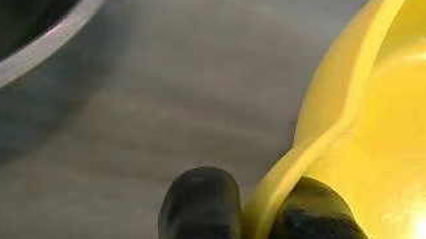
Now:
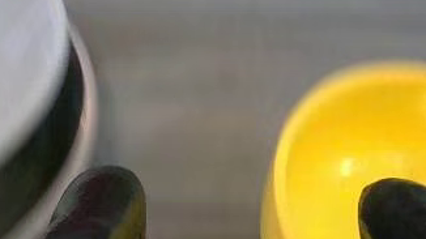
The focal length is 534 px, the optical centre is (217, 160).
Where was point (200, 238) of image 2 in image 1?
[215, 136]
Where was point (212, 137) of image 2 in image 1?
[246, 31]
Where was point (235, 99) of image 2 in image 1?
out of view
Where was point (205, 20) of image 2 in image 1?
out of view
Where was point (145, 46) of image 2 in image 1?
out of view
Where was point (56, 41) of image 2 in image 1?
out of view
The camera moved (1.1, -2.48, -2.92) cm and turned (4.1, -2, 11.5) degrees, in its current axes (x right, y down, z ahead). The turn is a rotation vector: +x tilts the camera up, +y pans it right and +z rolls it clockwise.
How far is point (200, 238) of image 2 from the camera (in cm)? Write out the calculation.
Same point in image 1: (215, 136)
Lens distortion: small
Without the rotation = (215, 136) rotated by (-4.1, 2, -11.5) degrees = (233, 173)
Disparity in y = 173 - 238 = -65 px
Pixels from centre = 173 - 160 = 13 px
Depth = (focal length × move down - pixels from centre × move ahead) / disparity = (534 × (-2.48) - 13 × (-2.92)) / (-65) = (-1324.32 - (-37.96)) / (-65) = -1286.36 / (-65) = 19.8 cm
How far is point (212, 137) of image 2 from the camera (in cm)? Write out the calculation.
Same point in image 1: (246, 31)
Lens distortion: small
Without the rotation = (246, 31) rotated by (-4.1, 2, -11.5) degrees = (242, 65)
Disparity in y = 65 - 137 = -72 px
Pixels from centre = 65 - 160 = -95 px
Depth = (focal length × move down - pixels from centre × move ahead) / disparity = (534 × (-2.48) - (-95) × (-2.92)) / (-72) = (-1324.32 - 277.4) / (-72) = -1601.72 / (-72) = 22.2 cm
